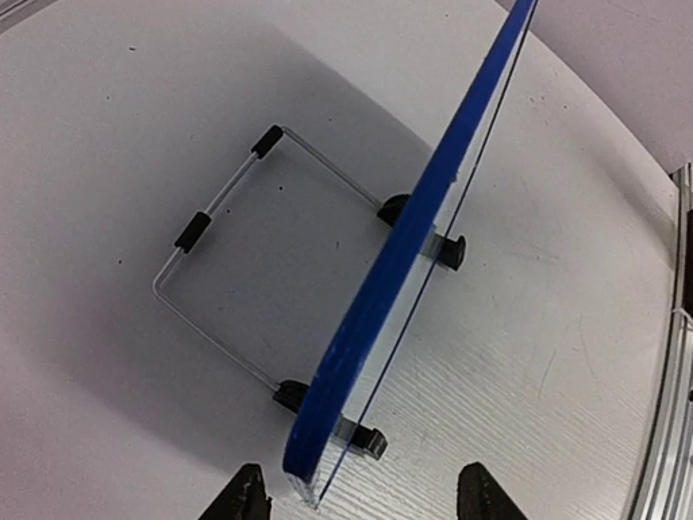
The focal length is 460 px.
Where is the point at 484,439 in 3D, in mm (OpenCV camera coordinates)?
(100, 133, 310)

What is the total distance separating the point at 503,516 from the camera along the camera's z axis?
69 millimetres

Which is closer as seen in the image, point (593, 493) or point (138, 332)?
point (138, 332)

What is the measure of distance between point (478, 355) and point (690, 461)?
0.32 m

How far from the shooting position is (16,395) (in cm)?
20.9

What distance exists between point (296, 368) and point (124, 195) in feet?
0.52

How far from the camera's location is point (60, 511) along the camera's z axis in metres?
0.20

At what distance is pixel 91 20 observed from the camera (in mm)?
311

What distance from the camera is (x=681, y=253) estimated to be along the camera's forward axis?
0.52 metres

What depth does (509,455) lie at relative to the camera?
313 millimetres

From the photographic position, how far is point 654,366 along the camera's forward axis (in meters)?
0.42

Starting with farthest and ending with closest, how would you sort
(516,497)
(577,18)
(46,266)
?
(577,18) > (516,497) > (46,266)

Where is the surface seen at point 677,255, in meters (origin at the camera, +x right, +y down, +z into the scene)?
(0.456, -0.003, 0.521)

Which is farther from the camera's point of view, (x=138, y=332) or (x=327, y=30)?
(x=327, y=30)

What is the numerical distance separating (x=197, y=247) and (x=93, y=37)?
8.17 inches

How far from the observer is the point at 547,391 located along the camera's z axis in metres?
0.35

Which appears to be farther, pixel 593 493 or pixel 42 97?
pixel 593 493

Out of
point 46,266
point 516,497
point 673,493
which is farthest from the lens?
point 673,493

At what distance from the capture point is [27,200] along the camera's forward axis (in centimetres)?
24.8

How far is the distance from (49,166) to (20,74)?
9.3cm

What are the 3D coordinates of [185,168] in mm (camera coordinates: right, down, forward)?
(-111, -62, 299)

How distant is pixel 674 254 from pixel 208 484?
0.61m

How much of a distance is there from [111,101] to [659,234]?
64.0 cm
